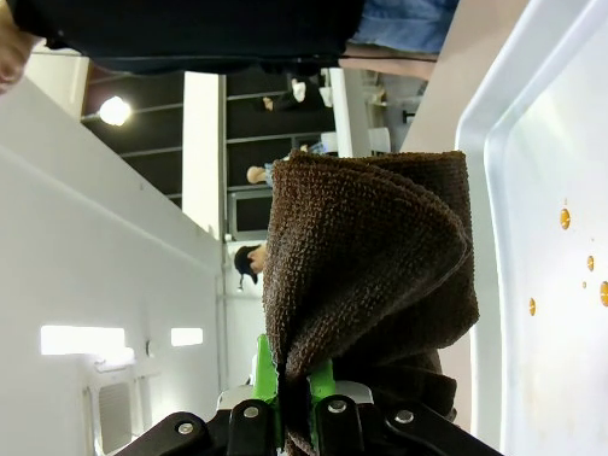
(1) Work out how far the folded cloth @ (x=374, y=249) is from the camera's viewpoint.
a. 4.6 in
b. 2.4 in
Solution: a
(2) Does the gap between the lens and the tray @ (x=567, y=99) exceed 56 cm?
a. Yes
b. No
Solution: b
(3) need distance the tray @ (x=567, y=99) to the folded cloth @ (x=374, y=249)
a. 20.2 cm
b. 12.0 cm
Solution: a
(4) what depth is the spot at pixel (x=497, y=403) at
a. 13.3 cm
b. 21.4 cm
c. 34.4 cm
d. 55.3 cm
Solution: c
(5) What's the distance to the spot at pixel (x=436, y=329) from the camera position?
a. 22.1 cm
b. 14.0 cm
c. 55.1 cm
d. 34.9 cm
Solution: b
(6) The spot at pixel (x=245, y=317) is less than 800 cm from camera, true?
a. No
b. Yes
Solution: b
